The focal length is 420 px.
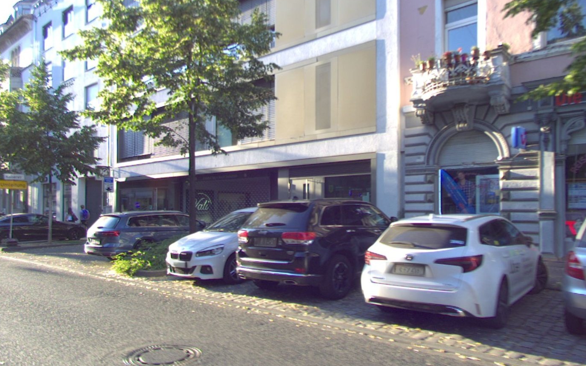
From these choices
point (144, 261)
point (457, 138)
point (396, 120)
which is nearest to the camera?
point (144, 261)

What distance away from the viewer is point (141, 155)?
75.6 feet

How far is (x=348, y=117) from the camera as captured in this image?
46.5ft

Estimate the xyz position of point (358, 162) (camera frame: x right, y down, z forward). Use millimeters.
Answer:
(2187, -660, 14083)

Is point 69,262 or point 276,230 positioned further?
point 69,262

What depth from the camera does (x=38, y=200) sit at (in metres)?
32.8

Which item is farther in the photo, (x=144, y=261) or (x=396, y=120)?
(x=396, y=120)

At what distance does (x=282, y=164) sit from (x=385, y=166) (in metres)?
4.32

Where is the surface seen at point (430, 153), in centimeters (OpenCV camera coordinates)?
(404, -83, 1245)

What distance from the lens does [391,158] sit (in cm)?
1312

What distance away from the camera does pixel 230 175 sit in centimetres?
1924

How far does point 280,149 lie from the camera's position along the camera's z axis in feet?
53.2

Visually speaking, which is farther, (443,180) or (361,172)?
(361,172)

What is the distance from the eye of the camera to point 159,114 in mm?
11304

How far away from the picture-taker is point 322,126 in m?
14.9

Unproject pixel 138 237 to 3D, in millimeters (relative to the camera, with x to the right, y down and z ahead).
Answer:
(-4256, 1479, 11693)

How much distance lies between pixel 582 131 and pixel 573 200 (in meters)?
1.66

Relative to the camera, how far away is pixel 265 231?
7078 mm

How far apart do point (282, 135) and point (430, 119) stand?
5795 millimetres

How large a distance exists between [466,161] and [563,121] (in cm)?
250

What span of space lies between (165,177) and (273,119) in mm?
7389

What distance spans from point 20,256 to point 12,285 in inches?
293

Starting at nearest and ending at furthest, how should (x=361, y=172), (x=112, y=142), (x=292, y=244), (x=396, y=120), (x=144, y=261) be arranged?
(x=292, y=244) → (x=144, y=261) → (x=396, y=120) → (x=361, y=172) → (x=112, y=142)
